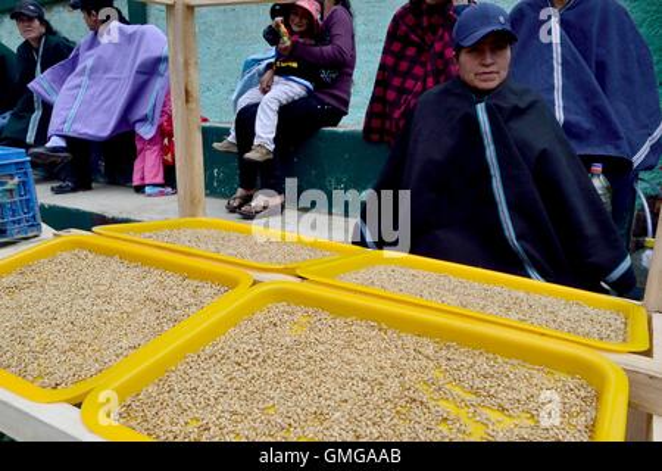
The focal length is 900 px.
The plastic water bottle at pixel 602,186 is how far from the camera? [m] It's 3.71 m away.
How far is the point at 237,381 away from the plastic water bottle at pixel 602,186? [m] ~1.93 m
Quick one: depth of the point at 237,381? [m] Estimated at 2.50 m.
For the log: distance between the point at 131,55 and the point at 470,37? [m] Around 2.90 m, point to point.
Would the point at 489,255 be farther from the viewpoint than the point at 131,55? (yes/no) no
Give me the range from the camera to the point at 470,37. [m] I'd say 3.18 m.
